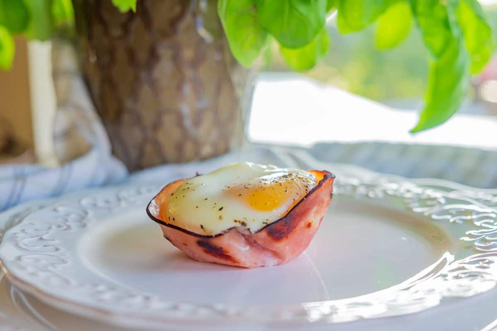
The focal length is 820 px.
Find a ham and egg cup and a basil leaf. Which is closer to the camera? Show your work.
Ham and egg cup: at (243, 213), depth ≈ 33.6 cm
Basil leaf: at (445, 86), depth ≈ 40.8 cm
Depths: 33.6 < 40.8
Answer: ham and egg cup
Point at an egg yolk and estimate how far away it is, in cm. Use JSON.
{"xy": [273, 190], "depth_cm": 34.2}
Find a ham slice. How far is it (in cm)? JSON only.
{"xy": [246, 241], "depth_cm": 33.4}
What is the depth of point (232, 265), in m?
0.342
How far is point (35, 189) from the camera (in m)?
0.451
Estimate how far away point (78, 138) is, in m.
0.510
